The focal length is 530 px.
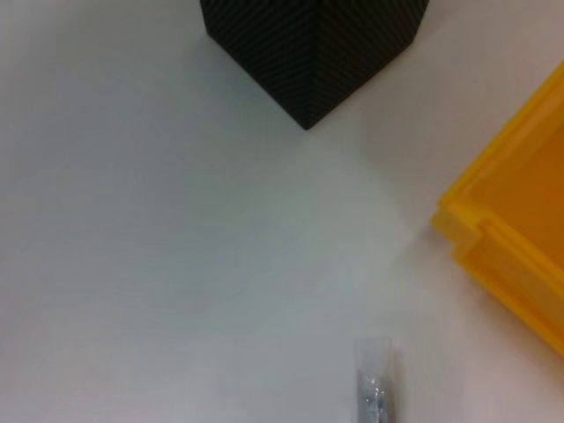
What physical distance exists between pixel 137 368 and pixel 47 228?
0.238ft

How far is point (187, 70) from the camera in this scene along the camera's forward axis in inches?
10.01

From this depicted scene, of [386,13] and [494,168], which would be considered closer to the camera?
[494,168]

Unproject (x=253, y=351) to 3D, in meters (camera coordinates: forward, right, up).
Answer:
(0.217, -0.014, -0.056)

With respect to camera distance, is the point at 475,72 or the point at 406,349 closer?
the point at 406,349

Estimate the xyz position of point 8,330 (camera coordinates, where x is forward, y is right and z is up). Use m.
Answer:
(0.219, -0.114, -0.048)

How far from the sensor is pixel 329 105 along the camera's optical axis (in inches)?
9.37

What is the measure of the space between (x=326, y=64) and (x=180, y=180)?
0.275 feet

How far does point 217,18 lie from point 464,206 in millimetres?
136

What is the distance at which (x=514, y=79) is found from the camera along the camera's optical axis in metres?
0.253

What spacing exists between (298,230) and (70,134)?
0.113 meters

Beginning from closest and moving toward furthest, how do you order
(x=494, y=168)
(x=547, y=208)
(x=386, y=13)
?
(x=494, y=168) < (x=386, y=13) < (x=547, y=208)

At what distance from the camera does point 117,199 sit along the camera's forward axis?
0.235 meters

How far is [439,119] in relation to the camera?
0.247 m

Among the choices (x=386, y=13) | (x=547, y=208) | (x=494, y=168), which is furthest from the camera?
(x=547, y=208)

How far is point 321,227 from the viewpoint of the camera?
232 millimetres

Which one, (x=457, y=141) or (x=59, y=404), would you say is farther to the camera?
(x=457, y=141)

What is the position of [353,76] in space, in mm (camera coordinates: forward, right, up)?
(232, 29, 59)

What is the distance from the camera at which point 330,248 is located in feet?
0.754

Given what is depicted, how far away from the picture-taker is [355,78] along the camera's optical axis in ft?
0.775

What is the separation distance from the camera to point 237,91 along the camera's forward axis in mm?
251

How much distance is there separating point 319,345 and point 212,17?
0.489 ft
